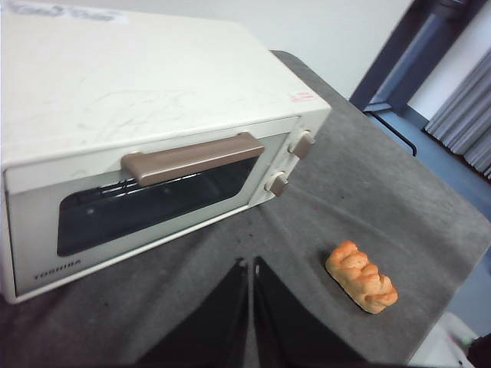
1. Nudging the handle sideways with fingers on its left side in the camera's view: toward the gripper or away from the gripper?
Toward the gripper.
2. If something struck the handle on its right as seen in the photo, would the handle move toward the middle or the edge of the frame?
The edge.
